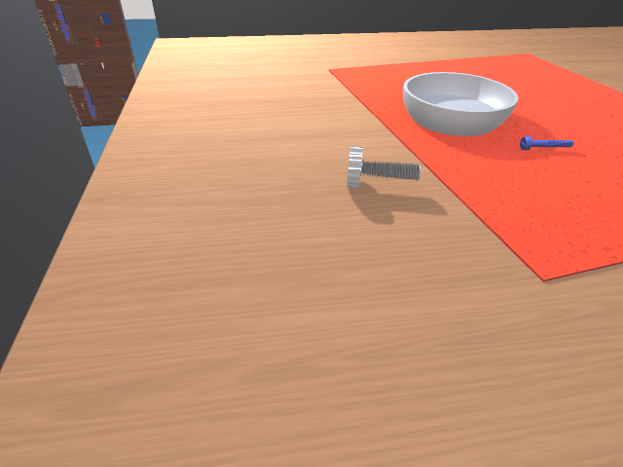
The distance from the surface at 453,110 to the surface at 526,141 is 6.4cm.
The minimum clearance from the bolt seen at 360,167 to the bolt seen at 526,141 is 11.2cm.
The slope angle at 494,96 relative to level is 71 degrees.
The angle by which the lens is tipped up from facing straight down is 51 degrees.
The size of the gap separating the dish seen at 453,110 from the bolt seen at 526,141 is 2.3cm.
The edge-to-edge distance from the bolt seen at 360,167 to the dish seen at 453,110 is 8.3cm.
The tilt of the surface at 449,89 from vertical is 23 degrees.
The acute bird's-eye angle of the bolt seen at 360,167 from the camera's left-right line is 7 degrees.
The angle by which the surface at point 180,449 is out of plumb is 90 degrees.
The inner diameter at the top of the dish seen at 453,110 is 9.4cm.
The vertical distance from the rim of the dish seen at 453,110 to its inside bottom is 2.0cm.
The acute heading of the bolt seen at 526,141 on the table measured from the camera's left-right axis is 1 degree.
